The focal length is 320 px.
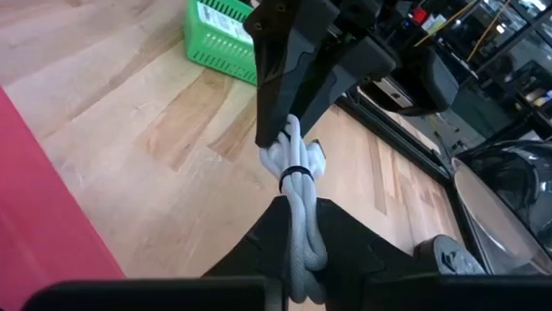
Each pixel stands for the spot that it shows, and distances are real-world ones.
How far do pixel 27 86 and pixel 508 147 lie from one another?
39.3 cm

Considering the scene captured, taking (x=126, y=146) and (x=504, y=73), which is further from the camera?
(x=504, y=73)

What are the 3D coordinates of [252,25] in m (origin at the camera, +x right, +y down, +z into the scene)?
(-0.013, -0.074, 0.182)

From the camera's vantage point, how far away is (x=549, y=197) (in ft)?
0.805

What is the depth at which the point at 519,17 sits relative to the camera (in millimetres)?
3711

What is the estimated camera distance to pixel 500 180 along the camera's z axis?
0.839ft

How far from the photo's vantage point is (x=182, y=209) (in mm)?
249

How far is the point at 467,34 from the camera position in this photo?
3.804m

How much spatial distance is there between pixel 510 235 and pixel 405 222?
198 millimetres

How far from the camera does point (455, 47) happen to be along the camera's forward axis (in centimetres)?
387.7

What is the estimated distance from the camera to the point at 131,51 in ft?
1.092

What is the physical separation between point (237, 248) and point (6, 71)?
26.8cm

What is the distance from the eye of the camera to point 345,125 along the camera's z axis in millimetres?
534

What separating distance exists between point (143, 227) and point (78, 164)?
0.064 metres

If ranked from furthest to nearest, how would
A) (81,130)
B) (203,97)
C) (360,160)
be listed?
(360,160), (203,97), (81,130)

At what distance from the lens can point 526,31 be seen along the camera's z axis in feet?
12.192

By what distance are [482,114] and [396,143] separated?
4.108m

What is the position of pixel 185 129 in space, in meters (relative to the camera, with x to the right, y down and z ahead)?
(-0.087, -0.025, 0.307)

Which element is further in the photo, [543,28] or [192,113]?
[543,28]

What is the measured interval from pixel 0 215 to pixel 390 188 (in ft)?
1.486

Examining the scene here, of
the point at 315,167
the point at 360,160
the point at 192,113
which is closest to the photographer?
the point at 315,167

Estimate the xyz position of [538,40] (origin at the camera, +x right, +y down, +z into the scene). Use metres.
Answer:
(3.133, -1.368, 3.725)

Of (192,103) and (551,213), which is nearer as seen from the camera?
(551,213)
